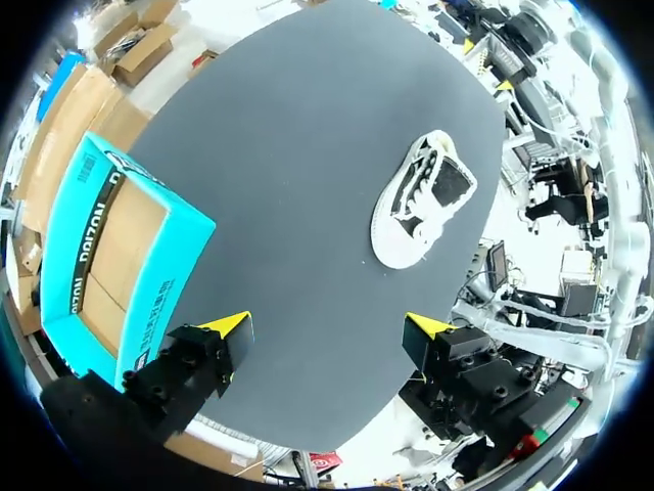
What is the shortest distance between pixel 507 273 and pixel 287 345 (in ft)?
4.367

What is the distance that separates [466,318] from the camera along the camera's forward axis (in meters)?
0.994

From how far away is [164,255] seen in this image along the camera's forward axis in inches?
6.64

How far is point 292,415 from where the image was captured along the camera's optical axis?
30.3 centimetres

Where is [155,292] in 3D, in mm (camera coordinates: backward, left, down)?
(-178, 192, 57)

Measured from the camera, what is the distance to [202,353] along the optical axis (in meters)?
0.067

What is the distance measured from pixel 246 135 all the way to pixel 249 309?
0.270 m

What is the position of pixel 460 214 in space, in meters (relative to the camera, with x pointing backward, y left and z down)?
(-0.385, -0.271, -0.053)

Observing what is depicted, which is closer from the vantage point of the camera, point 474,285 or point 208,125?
point 208,125

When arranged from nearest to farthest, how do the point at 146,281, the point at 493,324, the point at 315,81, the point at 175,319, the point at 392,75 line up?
the point at 146,281, the point at 175,319, the point at 315,81, the point at 392,75, the point at 493,324

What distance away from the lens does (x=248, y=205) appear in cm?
29.8

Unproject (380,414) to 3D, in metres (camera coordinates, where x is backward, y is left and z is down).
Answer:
(-1.193, -0.388, 1.307)

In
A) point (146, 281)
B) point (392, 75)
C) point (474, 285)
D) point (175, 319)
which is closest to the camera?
point (146, 281)

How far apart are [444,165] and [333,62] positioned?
309 millimetres

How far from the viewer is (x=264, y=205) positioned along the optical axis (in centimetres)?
30.3

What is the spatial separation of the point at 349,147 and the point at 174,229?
28.5 cm

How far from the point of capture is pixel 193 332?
76mm

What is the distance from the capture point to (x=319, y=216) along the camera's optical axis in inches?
12.62

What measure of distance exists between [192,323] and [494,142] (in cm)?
81.4

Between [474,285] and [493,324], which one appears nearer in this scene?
[493,324]

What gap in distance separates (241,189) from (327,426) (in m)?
0.469

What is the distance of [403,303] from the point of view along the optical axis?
0.350 meters

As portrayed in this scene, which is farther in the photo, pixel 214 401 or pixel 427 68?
pixel 427 68
